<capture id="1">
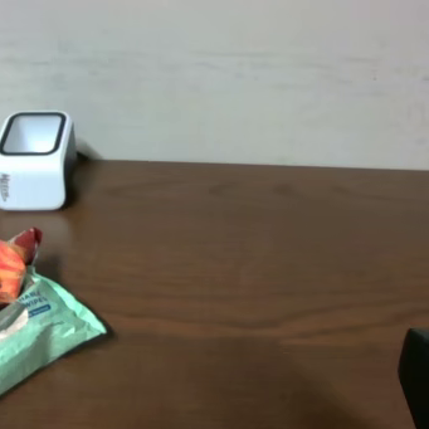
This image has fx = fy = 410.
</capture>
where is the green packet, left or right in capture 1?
left
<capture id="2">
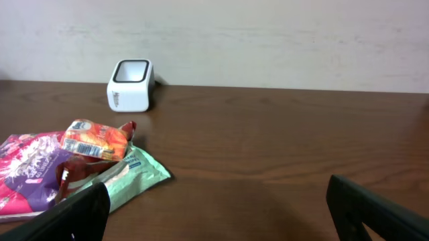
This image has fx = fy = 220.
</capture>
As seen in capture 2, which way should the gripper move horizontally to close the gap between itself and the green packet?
left
